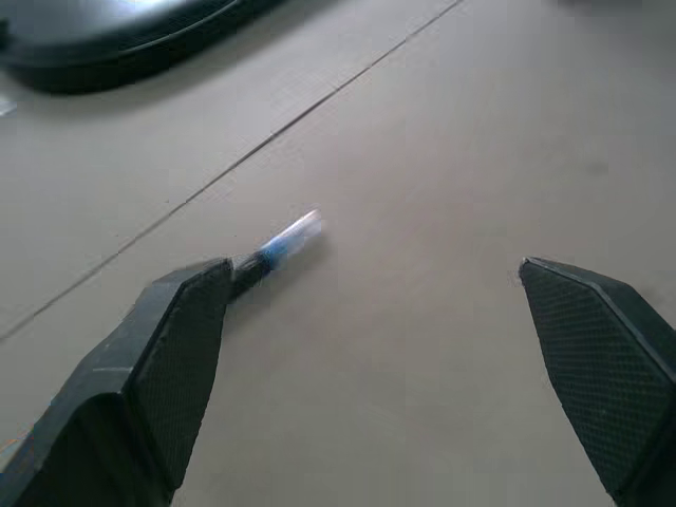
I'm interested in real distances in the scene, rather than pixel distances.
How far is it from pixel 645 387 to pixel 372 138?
0.218 meters

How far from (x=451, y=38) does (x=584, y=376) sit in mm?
315

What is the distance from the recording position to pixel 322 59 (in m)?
0.315

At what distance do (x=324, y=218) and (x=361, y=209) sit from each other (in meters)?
0.020

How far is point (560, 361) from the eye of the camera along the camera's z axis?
85 millimetres

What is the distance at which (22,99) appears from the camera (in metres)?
0.302

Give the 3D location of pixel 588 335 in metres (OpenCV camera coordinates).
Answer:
(0.045, 0.014, 0.075)

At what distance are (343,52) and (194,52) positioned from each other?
11.1 centimetres

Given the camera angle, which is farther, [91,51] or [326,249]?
[91,51]

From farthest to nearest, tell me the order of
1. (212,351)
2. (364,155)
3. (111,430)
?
(364,155), (212,351), (111,430)

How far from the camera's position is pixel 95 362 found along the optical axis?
61mm

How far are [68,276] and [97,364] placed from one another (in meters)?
0.179

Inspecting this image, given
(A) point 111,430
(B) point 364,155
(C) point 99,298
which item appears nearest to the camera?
(A) point 111,430

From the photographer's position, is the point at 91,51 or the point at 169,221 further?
the point at 91,51

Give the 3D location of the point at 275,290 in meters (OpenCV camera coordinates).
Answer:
(-0.029, 0.016, 0.193)

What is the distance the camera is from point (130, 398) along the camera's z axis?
5.8 centimetres

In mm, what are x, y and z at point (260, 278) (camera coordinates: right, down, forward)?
(-37, 10, 196)

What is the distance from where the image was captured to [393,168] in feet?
0.784

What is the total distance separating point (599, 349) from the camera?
0.236 feet

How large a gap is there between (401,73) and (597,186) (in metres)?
0.154

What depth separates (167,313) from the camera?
6.9 centimetres

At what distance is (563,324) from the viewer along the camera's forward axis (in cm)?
8.4
